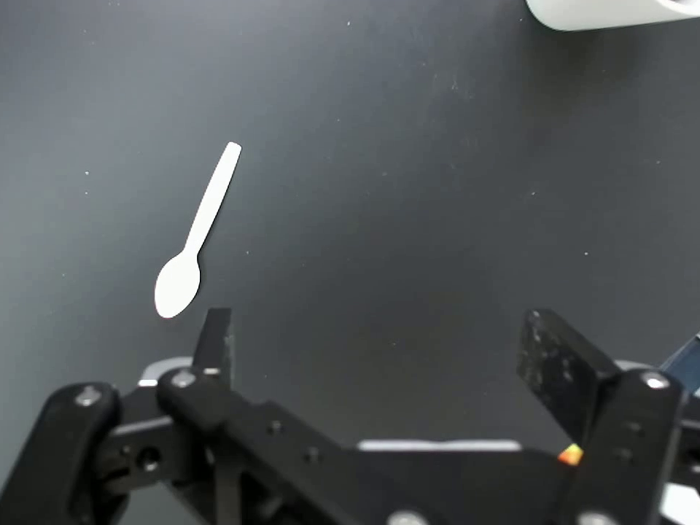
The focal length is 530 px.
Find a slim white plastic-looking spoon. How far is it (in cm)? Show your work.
Position in the image: (178, 278)
Edge pixels: (162, 317), (238, 145)
Apparent size = √((238 - 162)² + (317 - 145)²) = 188 px
True size ≈ 15.2 cm
Distance from the camera = focal length × true size / apparent size = 530 × 15.2 / 188 = 42.9 cm
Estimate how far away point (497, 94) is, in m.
0.395
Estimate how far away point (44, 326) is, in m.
0.444
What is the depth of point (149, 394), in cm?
11.7
